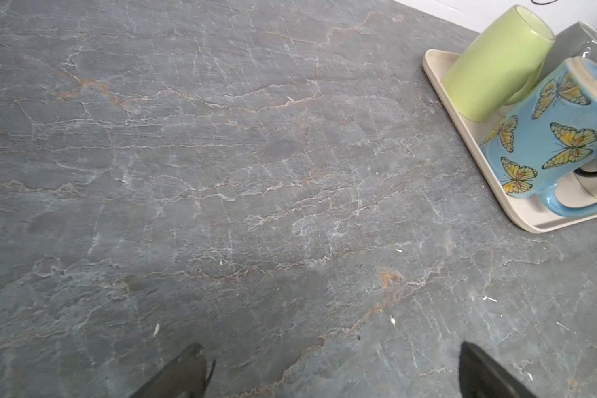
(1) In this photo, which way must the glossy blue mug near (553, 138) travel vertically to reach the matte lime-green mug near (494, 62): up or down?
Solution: Up.
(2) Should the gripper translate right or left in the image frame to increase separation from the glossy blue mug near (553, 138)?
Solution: Left.
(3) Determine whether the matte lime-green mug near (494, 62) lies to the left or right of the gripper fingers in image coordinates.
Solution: Right.
